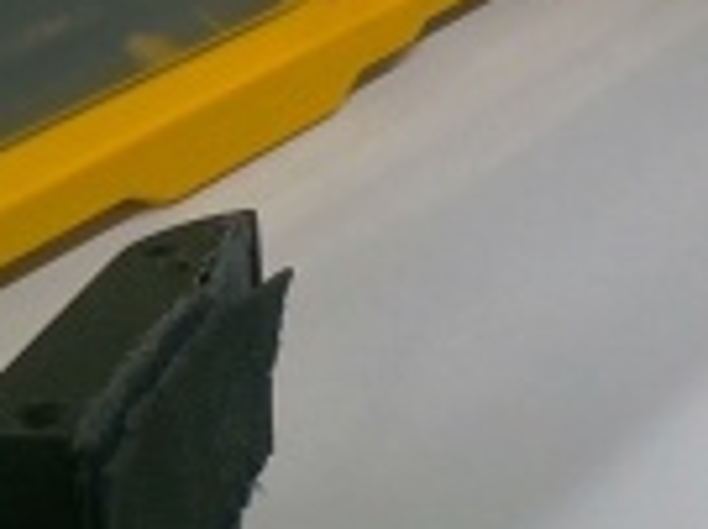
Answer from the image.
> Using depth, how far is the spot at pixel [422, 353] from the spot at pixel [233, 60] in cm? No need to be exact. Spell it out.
eight centimetres
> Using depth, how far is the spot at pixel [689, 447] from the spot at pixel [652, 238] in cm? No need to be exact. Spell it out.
six centimetres
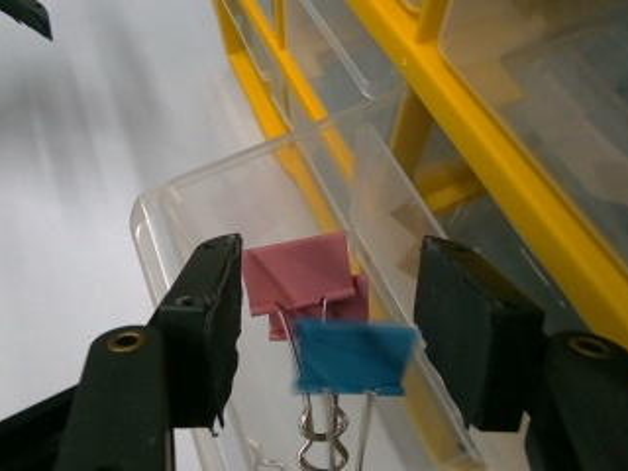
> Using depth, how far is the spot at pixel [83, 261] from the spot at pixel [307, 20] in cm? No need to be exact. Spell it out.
twenty-five centimetres
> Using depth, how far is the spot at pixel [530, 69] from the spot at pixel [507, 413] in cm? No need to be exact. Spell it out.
seven centimetres
